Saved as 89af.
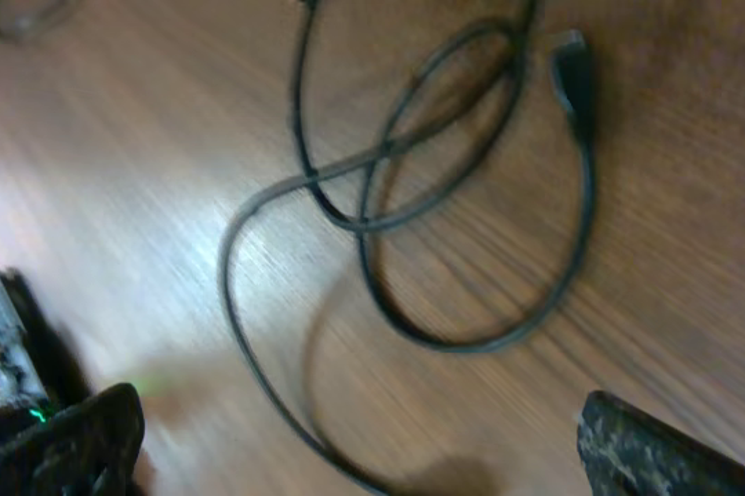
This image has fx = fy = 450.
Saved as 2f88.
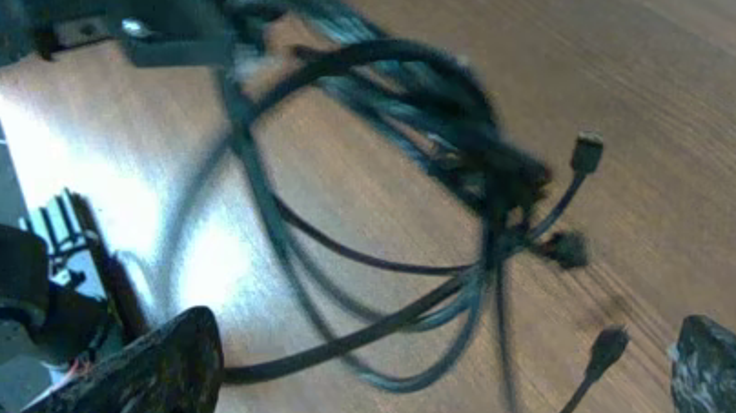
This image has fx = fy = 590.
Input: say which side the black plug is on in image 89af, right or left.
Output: right
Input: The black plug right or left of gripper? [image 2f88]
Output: right
